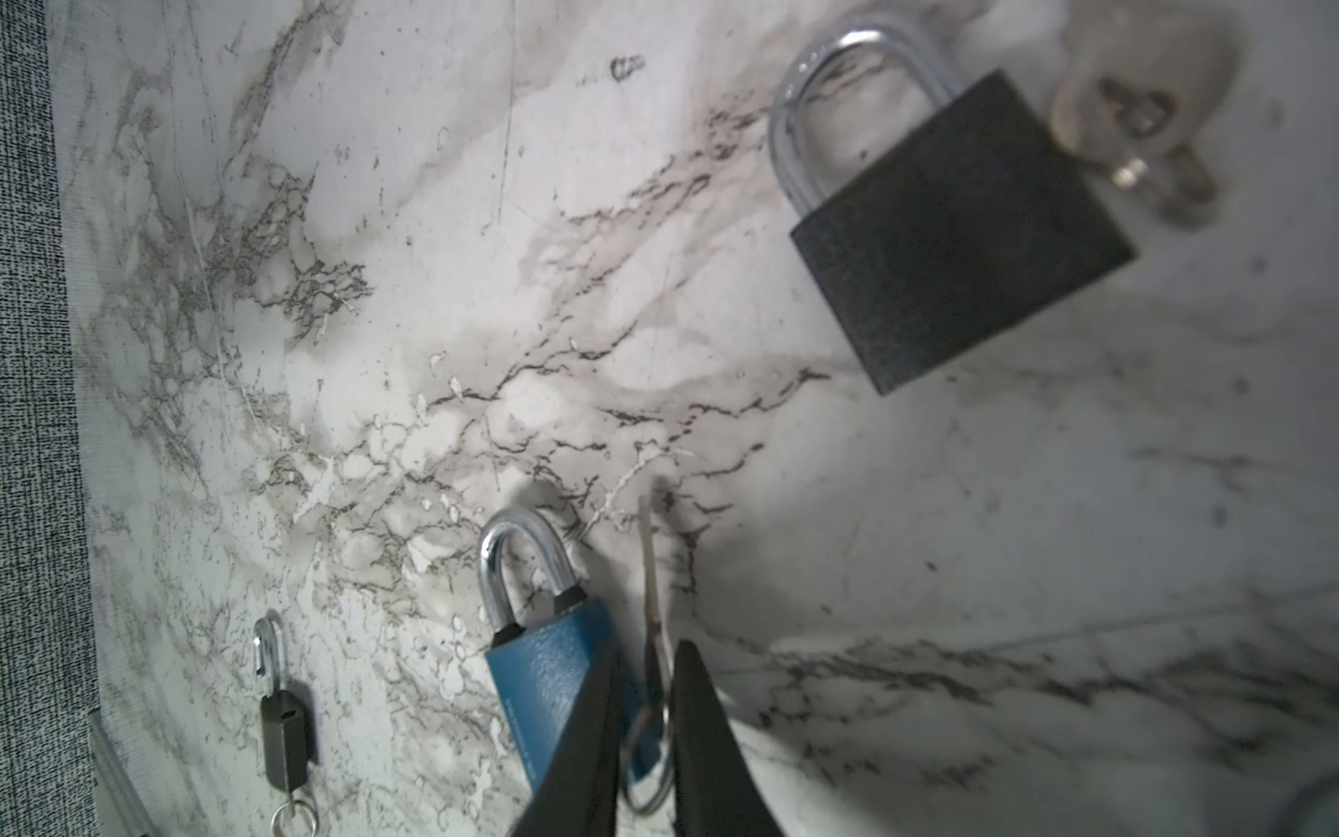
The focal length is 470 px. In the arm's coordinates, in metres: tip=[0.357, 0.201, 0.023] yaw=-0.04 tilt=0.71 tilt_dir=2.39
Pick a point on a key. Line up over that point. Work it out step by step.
Key: at (650, 580)
Going straight down, the gripper lands at: (662, 652)
Offset right in the image ≈ -0.004 m
Offset up in the image ≈ 0.013 m
Image right, in the arm's axes = (cos(yaw), sin(yaw)) = (cos(-0.04), sin(-0.04)) = (0.999, -0.040)
Image up, in the arm's axes = (-sin(yaw), cos(yaw)) = (0.040, 0.999)
Move = offset right * image right + offset up * image up = -0.004 * (0.999, -0.040) + 0.013 * (0.040, 0.999) = (-0.003, 0.013) m
Target = tip + move = (0.357, 0.201) + (-0.003, 0.013) = (0.354, 0.214) m
Distance to move = sqrt((-0.003)^2 + 0.013^2) = 0.013 m
Lined up already (within 0.02 m)? 0.013 < 0.02, so yes
